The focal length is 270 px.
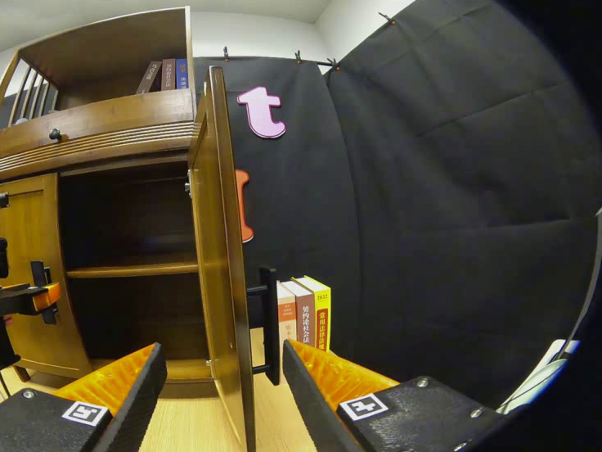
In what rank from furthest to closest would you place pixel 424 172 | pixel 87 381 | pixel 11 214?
pixel 424 172
pixel 11 214
pixel 87 381

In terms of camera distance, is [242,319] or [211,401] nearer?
[242,319]

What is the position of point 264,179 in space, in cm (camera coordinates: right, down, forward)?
(-14.3, -21.4, 104.4)

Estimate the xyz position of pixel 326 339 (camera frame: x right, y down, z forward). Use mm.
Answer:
(80, 306, 583)

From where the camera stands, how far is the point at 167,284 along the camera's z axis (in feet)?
2.31

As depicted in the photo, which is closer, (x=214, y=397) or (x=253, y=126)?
(x=214, y=397)

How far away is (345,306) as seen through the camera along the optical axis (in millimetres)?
1144

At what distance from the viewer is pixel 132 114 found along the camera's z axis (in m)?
0.39

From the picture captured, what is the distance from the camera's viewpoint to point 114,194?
65.4 centimetres

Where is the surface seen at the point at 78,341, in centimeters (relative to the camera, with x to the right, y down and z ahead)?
(-42.9, 28.4, 34.0)

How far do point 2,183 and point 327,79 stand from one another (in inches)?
59.19

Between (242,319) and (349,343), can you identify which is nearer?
(242,319)

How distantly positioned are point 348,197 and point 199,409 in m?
1.05

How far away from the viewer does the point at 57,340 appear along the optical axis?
320mm

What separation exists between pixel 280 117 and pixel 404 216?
0.71m

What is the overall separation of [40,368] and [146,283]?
45.5 cm

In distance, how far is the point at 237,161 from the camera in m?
1.01

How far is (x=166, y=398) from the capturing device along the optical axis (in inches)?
17.20

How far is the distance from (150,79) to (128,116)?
36.5 centimetres

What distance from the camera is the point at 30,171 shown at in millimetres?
302

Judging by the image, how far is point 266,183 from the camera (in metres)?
1.05

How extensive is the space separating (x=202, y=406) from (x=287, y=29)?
2.09 metres

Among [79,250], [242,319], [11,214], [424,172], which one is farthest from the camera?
[424,172]
